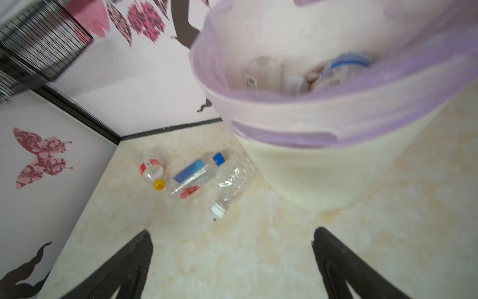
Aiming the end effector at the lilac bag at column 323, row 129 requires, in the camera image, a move up.
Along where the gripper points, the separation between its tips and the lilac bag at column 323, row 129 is 4.5 cm.
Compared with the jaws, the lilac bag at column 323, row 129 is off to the right.
